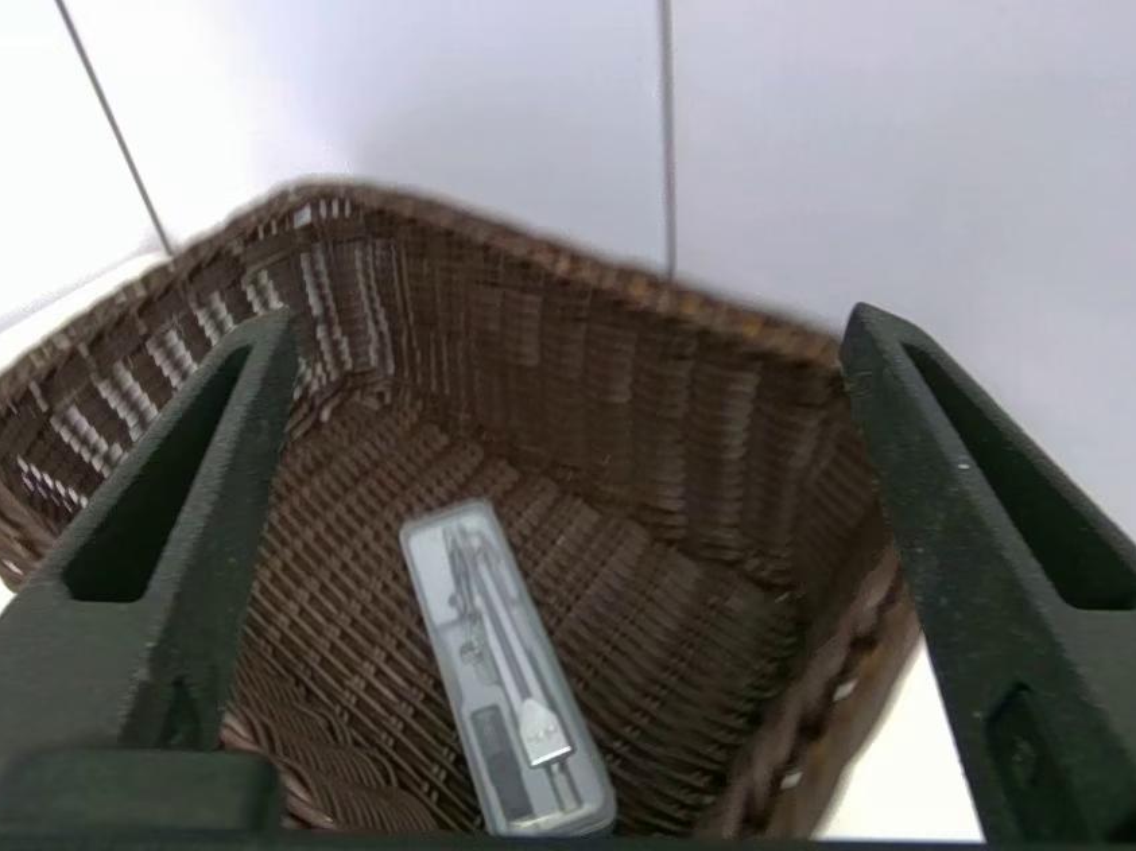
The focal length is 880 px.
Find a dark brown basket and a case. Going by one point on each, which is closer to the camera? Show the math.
Dark brown basket: pixel (565, 352), depth ≈ 33.0 cm
Case: pixel (506, 675), depth ≈ 27.8 cm
Comparison: 27.8 < 33.0
Closer: case
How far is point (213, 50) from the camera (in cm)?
42.1
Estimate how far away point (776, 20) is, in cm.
22.4
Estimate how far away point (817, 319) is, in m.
0.267
